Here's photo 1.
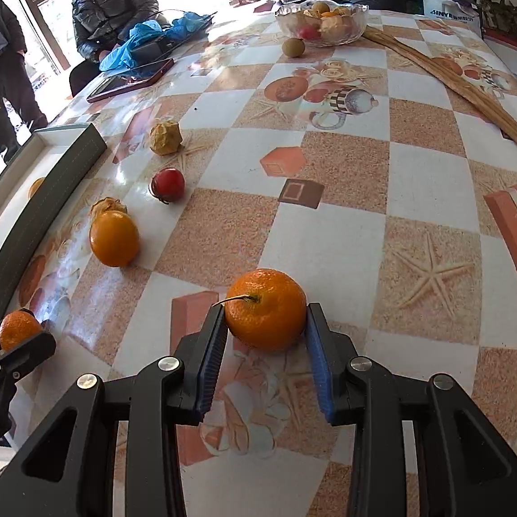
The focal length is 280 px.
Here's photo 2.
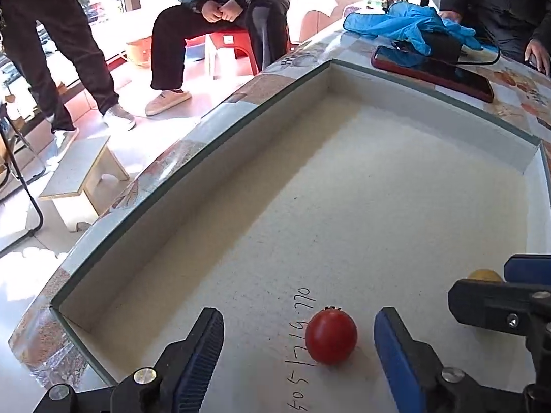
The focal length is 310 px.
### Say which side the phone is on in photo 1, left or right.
left

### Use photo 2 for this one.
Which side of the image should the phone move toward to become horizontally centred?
left

